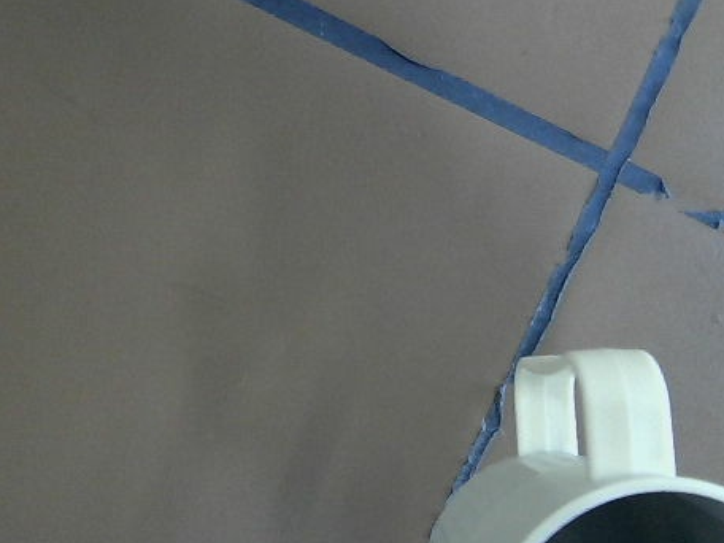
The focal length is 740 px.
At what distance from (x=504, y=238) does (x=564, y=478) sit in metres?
0.164

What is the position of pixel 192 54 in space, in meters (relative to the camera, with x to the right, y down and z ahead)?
(-0.062, -0.080, 0.279)

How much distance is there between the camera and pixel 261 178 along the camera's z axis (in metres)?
0.291

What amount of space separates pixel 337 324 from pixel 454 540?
0.145m

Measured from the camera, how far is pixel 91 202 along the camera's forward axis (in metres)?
0.285

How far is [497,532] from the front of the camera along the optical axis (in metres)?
0.155

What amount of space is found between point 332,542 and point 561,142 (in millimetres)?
199

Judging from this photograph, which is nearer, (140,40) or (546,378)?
(546,378)

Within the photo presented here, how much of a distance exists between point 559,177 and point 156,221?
16.4cm

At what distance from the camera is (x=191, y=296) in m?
0.297

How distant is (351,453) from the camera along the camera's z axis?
12.55 inches

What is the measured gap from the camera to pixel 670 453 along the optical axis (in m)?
0.155

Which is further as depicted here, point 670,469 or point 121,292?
point 121,292

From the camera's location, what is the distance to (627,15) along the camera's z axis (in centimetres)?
29.9

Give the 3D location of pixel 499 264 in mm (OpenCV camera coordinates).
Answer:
(59, -3, 312)

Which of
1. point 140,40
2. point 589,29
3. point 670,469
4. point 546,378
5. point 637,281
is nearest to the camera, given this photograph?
point 670,469

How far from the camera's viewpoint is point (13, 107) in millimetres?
275

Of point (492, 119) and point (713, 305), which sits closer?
point (492, 119)

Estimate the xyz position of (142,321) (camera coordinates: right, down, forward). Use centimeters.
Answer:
(-8.6, 2.0, 29.6)

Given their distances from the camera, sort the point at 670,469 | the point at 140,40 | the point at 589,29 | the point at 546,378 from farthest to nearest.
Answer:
the point at 589,29, the point at 140,40, the point at 546,378, the point at 670,469

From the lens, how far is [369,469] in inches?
12.66

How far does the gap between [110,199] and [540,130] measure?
0.173 metres

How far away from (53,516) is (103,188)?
0.136m
